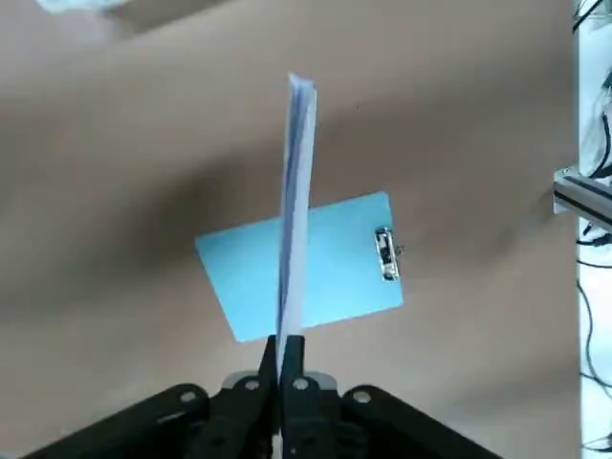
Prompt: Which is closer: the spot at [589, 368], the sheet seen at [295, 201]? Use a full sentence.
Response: Of the two, the spot at [589, 368] and the sheet seen at [295, 201], the one nearest the camera is the sheet seen at [295, 201].

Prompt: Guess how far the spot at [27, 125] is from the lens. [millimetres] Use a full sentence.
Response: The spot at [27, 125] sits 492 mm from the camera.

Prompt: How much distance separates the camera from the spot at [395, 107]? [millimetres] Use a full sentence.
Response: As far as I can tell, the spot at [395, 107] is 514 mm from the camera.

